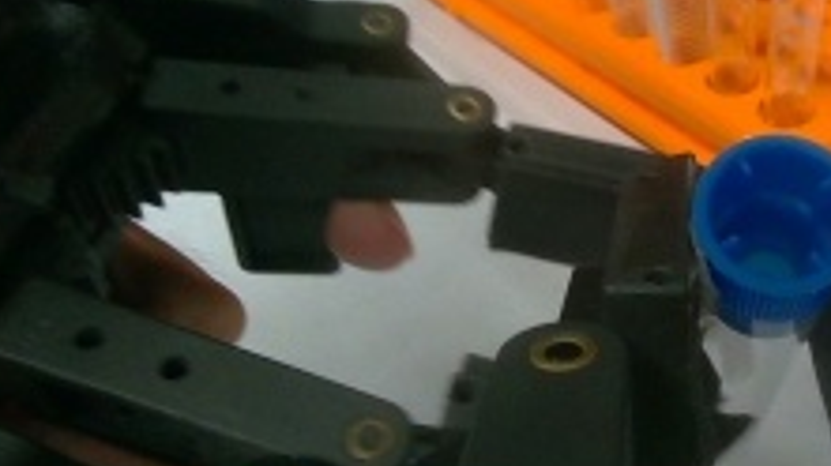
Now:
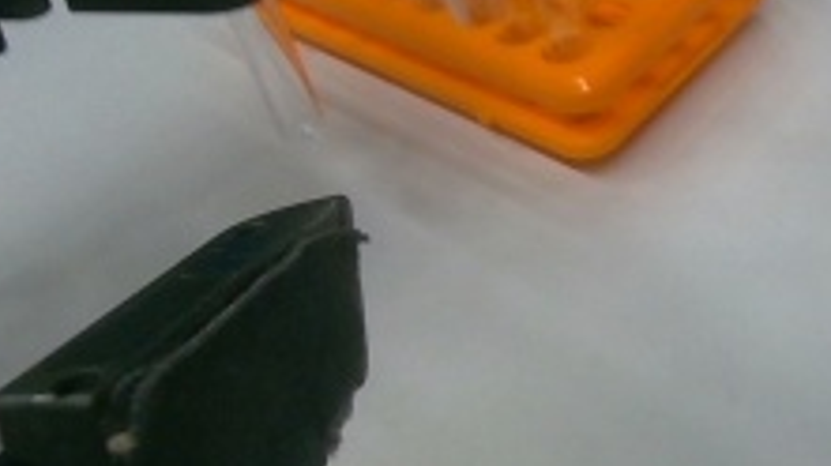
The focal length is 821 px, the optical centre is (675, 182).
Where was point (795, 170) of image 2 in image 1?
out of view
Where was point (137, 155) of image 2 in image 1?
hidden
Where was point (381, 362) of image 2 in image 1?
hidden
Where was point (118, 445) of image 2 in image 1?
on the gripper
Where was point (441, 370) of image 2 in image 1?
hidden
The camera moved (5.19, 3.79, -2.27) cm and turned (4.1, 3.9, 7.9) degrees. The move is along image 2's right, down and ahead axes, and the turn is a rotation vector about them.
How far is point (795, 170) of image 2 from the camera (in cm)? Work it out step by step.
Match in image 1: out of view, so can't triangulate
Estimated depth: about 29.5 cm
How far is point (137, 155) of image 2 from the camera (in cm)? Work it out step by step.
Match in image 1: hidden, so can't triangulate
Estimated depth: about 34.6 cm
